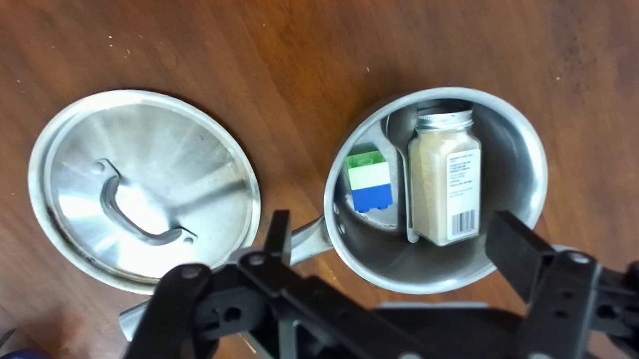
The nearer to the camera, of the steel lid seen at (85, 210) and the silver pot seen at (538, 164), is the silver pot.
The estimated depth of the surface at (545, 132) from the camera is 32.7 centimetres.
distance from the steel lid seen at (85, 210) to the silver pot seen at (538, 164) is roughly 36.9 centimetres
